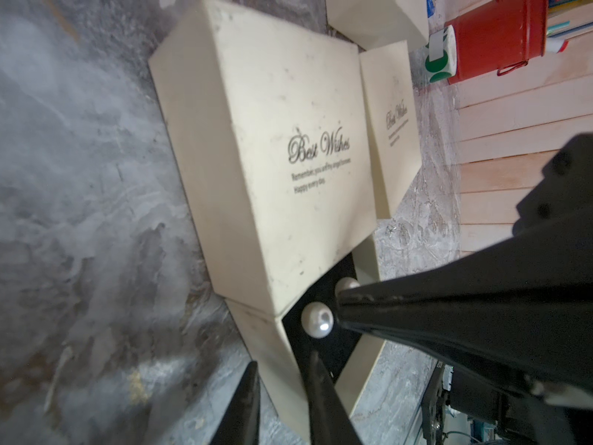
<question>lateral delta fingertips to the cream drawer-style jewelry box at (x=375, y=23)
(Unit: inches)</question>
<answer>Best guess: 2.3in right.</answer>
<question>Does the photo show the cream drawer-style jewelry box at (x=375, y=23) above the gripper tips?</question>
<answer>Yes.</answer>
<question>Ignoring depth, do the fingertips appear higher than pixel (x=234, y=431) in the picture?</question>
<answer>Yes.</answer>
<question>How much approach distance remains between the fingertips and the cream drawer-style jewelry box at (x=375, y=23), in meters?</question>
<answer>0.135m forward.</answer>
